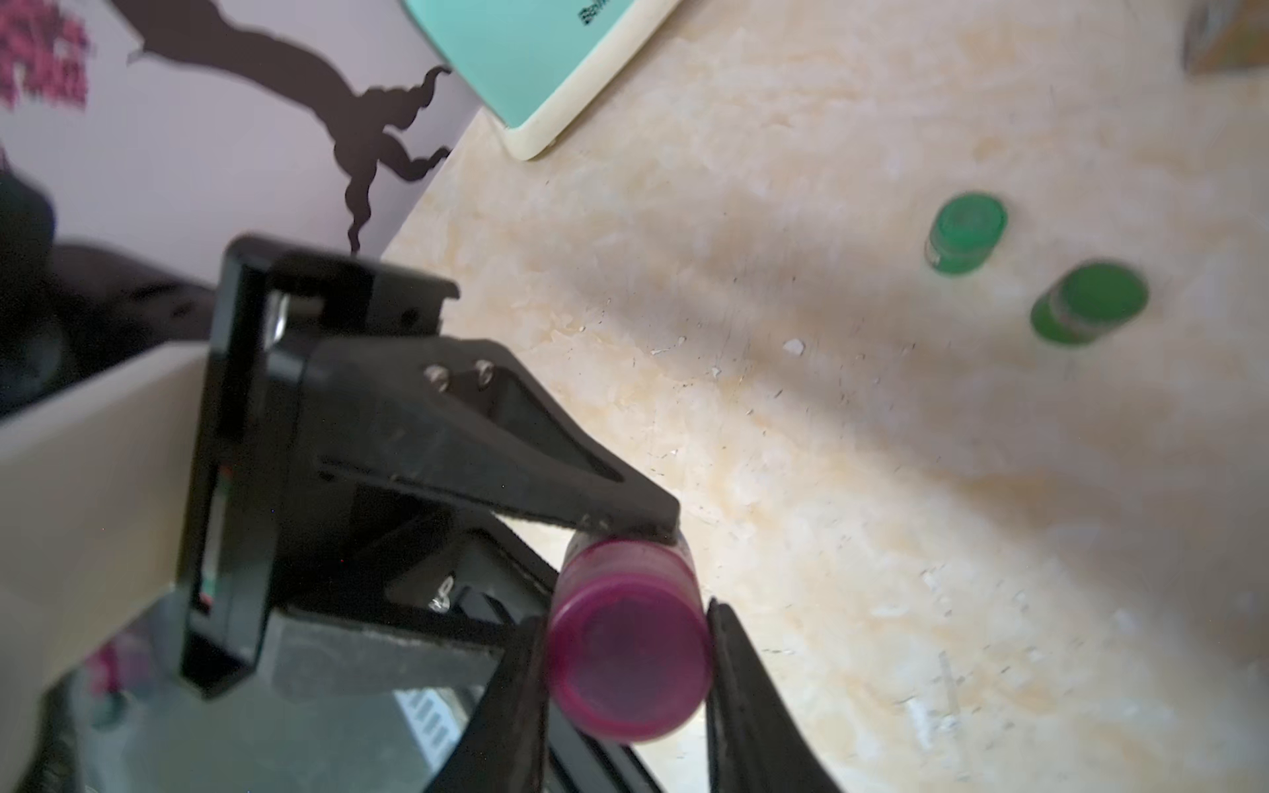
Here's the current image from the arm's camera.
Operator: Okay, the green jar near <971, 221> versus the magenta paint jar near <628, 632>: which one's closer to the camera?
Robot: the magenta paint jar
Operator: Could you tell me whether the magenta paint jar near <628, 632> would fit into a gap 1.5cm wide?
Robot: no
